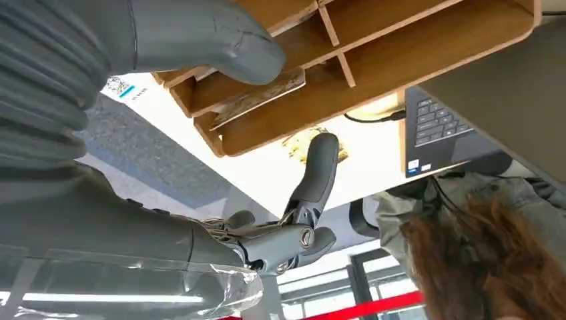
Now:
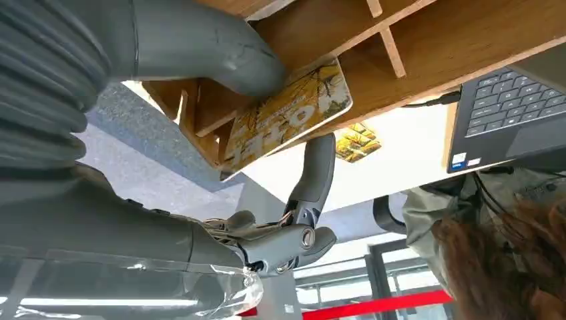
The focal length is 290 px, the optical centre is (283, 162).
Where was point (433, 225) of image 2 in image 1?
[402, 226]
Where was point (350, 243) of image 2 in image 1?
[332, 254]
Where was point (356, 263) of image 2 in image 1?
[338, 274]
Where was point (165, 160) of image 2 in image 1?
[147, 178]
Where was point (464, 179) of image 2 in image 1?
[425, 184]
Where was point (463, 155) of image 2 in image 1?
[416, 161]
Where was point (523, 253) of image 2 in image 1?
[475, 244]
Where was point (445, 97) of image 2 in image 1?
[394, 114]
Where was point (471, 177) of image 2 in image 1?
[431, 182]
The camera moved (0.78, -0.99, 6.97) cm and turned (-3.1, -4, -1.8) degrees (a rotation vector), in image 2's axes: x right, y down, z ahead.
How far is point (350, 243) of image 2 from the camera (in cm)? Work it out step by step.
Same point in image 1: (332, 254)
Lens distortion: small
Corrected for the turn = (332, 254) rotated by (3.1, 4, 1.8) degrees = (349, 240)
Shift in y = 240 − 243 = -3 px, too small to triangulate
Depth ≈ 324.9 cm
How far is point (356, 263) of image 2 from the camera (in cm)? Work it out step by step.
Same point in image 1: (338, 274)
Lens distortion: small
Corrected for the turn = (338, 274) rotated by (3.1, 4, 1.8) degrees = (355, 260)
Shift in y = 260 − 263 = -3 px, too small to triangulate
Depth ≈ 368.6 cm
